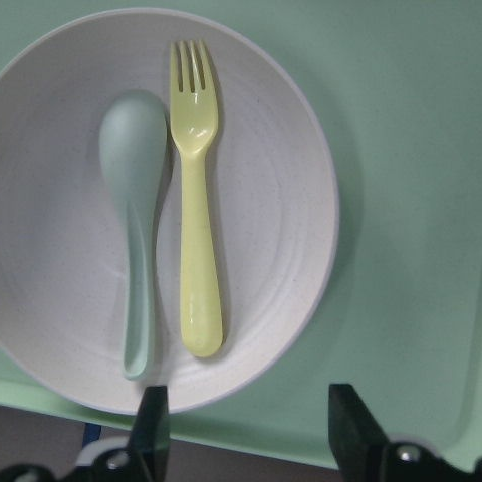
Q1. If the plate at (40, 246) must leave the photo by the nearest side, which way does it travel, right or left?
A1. left

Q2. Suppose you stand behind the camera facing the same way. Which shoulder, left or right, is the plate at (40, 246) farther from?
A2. right

